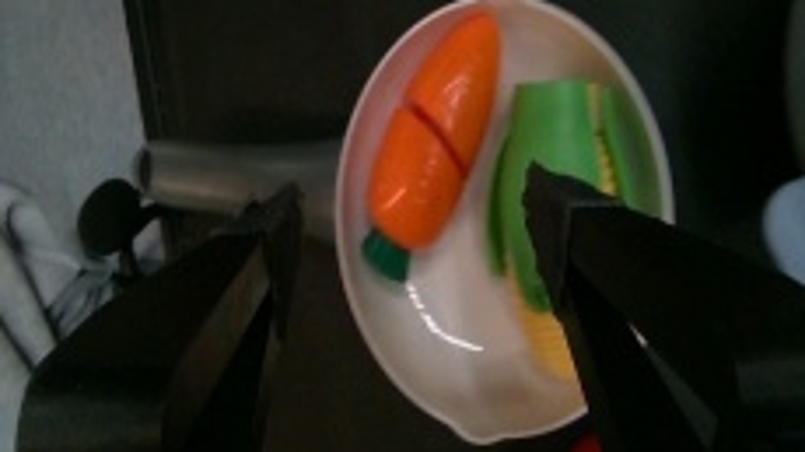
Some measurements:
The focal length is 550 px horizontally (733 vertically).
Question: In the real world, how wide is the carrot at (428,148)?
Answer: 3.3 cm

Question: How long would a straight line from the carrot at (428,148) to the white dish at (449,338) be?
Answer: 6.1 cm

